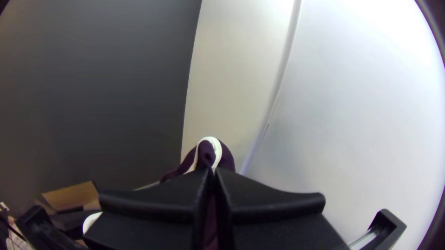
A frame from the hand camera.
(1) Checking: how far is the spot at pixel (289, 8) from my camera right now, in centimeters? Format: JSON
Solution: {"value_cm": 37.9}
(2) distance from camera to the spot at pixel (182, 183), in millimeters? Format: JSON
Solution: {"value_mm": 66}
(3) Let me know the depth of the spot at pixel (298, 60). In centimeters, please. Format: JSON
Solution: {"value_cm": 44.2}
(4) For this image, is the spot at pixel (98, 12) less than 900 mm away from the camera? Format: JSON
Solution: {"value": true}
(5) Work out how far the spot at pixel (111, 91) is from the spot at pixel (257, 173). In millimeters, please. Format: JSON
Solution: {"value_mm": 792}
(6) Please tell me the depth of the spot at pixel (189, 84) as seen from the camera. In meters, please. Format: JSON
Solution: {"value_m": 0.935}
